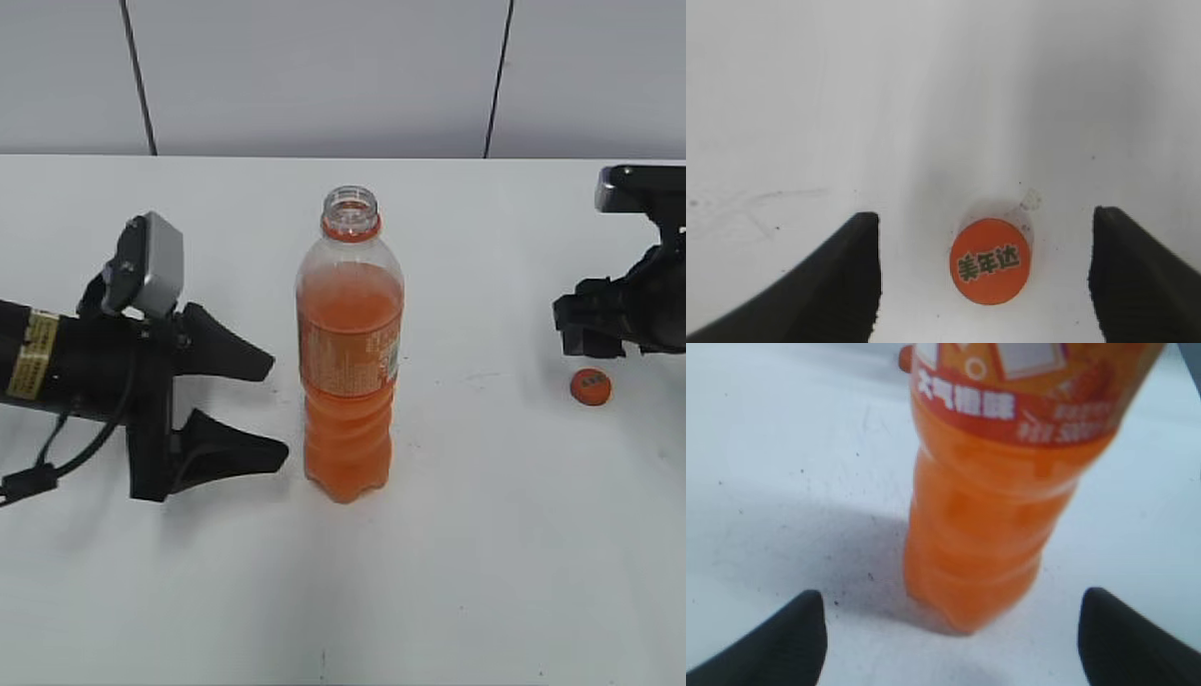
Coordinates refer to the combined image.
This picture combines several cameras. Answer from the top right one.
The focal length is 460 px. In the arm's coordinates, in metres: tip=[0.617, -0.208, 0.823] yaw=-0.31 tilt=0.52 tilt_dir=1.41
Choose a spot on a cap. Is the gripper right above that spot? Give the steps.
Cap: at (987, 262)
Spot straight below the gripper: (993, 234)
Gap right in the picture ≈ -0.002 m
Gap up in the picture ≈ -0.009 m
Picture right, in the arm's axes = (cos(yaw), sin(yaw)) = (cos(-0.31), sin(-0.31)) = (0.952, -0.305)
Picture up, in the arm's axes = (-sin(yaw), cos(yaw)) = (0.305, 0.952)
Move = gap right * picture right + gap up * picture up = -0.002 * (0.952, -0.305) + (-0.009) * (0.305, 0.952) = (-0.005, -0.008) m
New position = tip + move = (0.617, -0.208) + (-0.005, -0.008) = (0.612, -0.216) m
Length of the move = sqrt((-0.005)^2 + (-0.008)^2) = 0.009 m
Lined up (within 0.02 m)? 0.009 < 0.02, so yes
